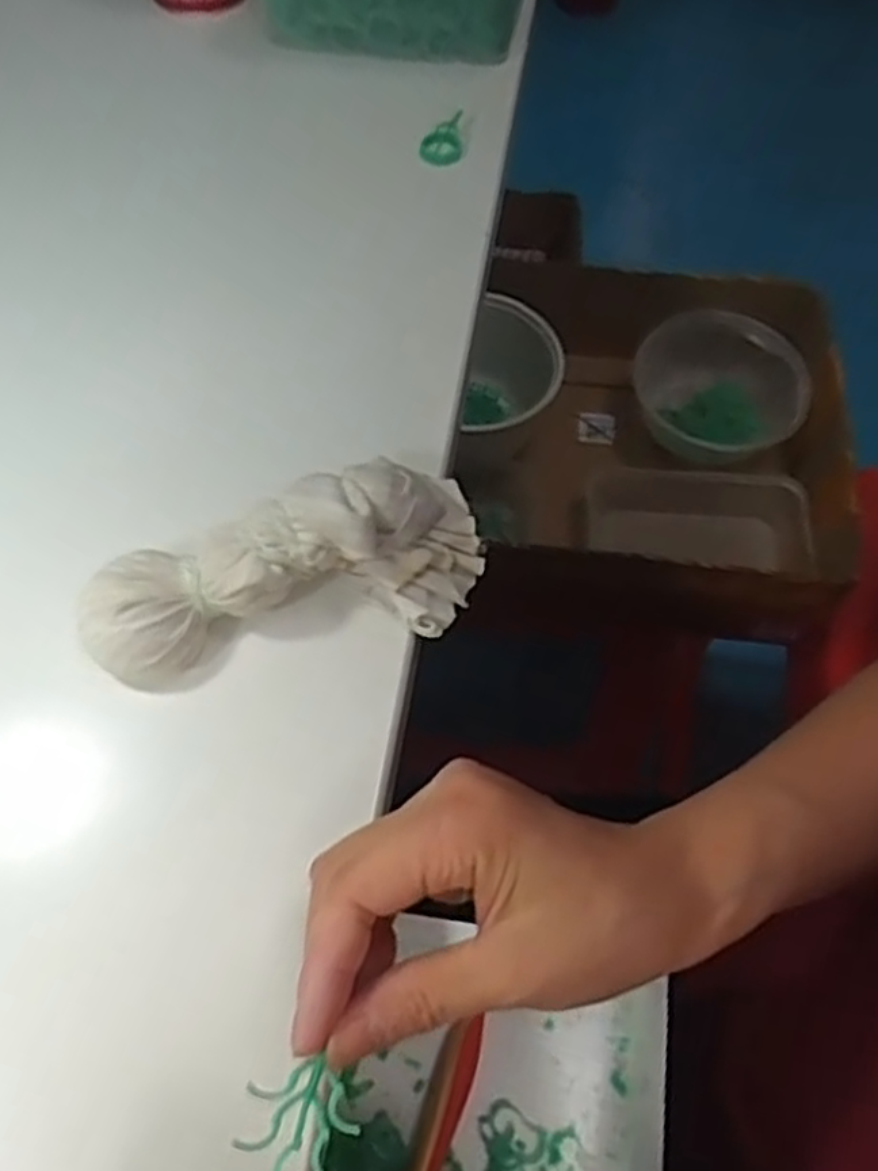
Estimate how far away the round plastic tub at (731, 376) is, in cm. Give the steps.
Edges: (631, 383), (810, 383)
Physical size ≈ 14.3 cm
Apparent size = 810 − 631 = 179 px
Focal length ≈ 920 px
Depth = focal length × physical size ÷ apparent size = 920 × 14.3 ÷ 179 = 73.5 cm
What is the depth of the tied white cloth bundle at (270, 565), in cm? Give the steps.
Edges: (78, 617), (481, 542)
Physical size ≈ 16.3 cm
Apparent size = √((481 − 78)² + (617 − 542)²) = 410 px
Depth = focal length × physical size ÷ apparent size = 920 × 16.3 ÷ 410 = 36.6 cm
